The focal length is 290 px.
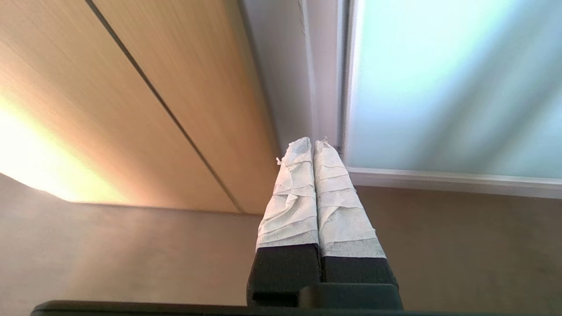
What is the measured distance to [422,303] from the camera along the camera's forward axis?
0.704 meters

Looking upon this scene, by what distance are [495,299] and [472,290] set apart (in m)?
0.050

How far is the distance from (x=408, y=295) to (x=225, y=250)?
50.4 cm

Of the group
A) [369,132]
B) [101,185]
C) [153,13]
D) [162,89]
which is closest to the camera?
[153,13]

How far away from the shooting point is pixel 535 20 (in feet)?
1.356

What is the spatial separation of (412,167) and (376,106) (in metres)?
0.281

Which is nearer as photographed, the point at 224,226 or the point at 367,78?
the point at 367,78

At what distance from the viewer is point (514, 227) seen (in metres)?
0.768

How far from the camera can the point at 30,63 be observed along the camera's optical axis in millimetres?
419

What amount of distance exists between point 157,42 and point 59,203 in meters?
0.984

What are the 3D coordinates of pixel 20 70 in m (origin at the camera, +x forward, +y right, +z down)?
(0.435, -0.393, -0.139)

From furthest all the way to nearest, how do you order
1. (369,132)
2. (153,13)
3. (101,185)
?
(101,185) > (369,132) > (153,13)

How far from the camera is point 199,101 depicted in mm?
445

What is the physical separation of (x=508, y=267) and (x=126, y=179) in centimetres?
101.6

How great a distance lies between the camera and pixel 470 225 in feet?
2.583

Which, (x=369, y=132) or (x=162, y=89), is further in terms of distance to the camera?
(x=369, y=132)

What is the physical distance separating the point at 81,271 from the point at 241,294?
517 mm

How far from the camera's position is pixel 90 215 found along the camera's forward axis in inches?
38.76

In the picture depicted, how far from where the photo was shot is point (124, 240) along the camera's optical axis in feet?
2.986

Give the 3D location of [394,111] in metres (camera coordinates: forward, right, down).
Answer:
(0.619, 0.247, -0.108)

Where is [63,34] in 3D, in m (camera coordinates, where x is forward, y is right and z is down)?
(0.366, -0.277, -0.163)

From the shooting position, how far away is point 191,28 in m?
0.334
